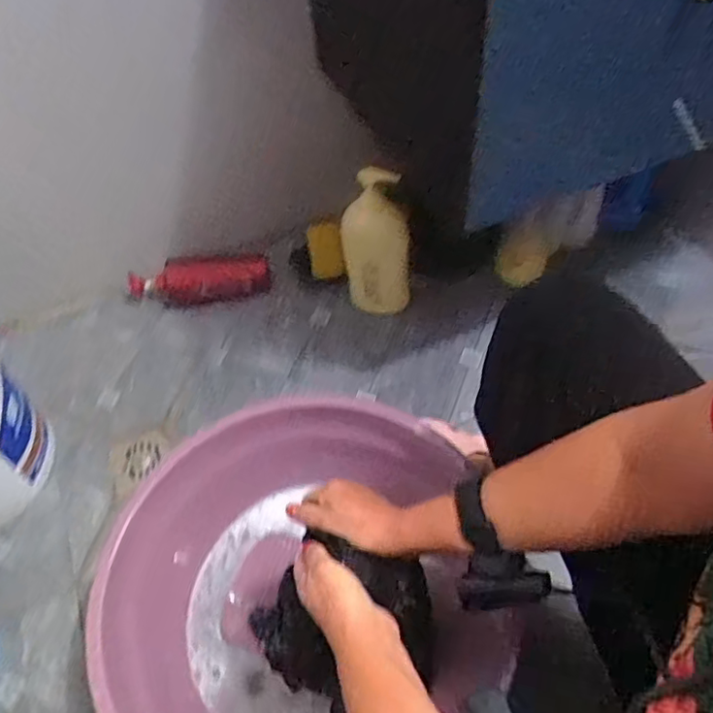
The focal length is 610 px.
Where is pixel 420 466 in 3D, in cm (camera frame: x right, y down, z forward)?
(9.1, 15.6, 87.1)

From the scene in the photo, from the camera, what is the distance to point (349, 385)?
1112 mm

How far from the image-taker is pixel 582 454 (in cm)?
44.9

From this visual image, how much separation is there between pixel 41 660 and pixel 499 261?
0.982m

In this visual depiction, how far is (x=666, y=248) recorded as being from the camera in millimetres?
1101

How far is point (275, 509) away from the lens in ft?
2.980

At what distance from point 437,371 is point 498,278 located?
0.243 meters

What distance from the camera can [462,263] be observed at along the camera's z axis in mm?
1201

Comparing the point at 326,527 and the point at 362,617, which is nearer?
the point at 362,617

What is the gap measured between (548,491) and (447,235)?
807mm

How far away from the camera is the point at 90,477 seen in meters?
0.984

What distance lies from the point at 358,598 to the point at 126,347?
2.642ft

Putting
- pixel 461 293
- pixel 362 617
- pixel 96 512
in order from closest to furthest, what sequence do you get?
pixel 362 617
pixel 96 512
pixel 461 293

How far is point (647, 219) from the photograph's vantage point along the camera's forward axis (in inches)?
41.75

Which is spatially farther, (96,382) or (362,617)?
(96,382)

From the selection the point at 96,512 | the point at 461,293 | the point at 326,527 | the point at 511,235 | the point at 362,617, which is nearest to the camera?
the point at 362,617

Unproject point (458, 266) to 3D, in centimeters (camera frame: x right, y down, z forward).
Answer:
(19.9, -17.7, 120.8)

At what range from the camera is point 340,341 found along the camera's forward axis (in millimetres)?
1134

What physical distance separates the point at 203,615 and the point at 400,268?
623 millimetres

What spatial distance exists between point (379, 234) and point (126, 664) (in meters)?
0.700

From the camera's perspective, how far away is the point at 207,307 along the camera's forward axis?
1.157 meters

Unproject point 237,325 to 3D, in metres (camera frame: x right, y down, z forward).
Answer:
(-0.220, -0.057, 1.126)

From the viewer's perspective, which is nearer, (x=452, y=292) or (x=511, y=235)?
(x=511, y=235)
